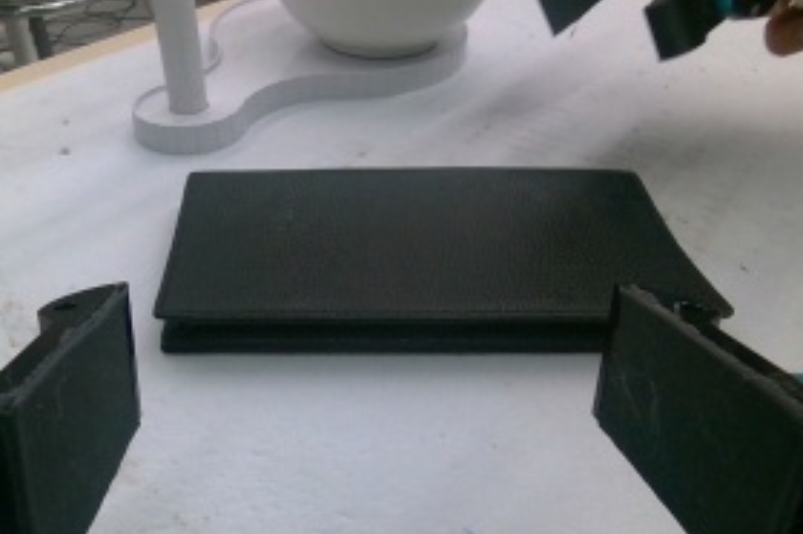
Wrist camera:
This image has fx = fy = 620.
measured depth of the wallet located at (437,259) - 8.8 inches.
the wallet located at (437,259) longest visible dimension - 7.4 inches.
